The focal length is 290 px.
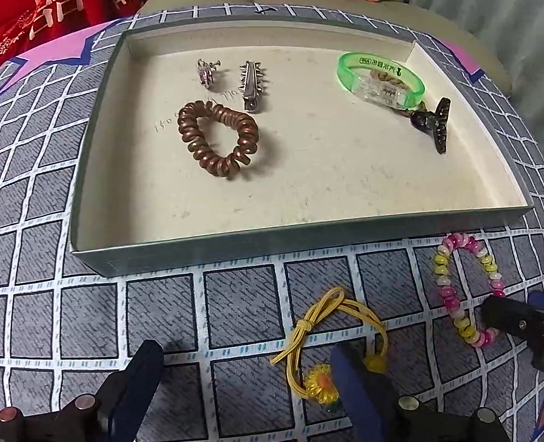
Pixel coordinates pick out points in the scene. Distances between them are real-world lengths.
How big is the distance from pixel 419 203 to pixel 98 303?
7.56 inches

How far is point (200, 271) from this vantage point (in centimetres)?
13.2

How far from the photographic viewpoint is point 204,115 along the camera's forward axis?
167 mm

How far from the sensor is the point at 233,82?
7.81 inches

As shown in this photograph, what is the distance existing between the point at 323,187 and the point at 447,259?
8.8 centimetres

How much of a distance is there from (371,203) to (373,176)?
21mm

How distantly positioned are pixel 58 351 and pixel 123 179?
0.330 feet

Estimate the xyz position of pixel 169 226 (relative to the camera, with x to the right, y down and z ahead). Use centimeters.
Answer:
(-5.2, 0.2, 13.9)

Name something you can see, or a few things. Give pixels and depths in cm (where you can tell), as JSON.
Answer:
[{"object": "yellow elastic hair tie", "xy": [329, 342]}, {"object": "shallow grey tray", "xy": [289, 240], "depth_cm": 12.4}, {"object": "grey checked cloth", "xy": [56, 324], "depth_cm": 10.9}]

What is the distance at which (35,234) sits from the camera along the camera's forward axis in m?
0.13

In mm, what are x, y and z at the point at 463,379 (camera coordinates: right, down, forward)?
(114, 83, 119)

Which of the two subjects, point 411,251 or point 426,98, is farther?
point 426,98

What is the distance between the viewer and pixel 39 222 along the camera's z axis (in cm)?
13.3

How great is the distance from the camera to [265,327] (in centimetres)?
12.3

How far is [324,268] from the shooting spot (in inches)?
5.54

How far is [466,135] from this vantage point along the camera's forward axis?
211 mm

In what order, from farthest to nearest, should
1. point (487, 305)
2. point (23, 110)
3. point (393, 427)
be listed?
point (23, 110)
point (487, 305)
point (393, 427)

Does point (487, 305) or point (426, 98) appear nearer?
point (487, 305)
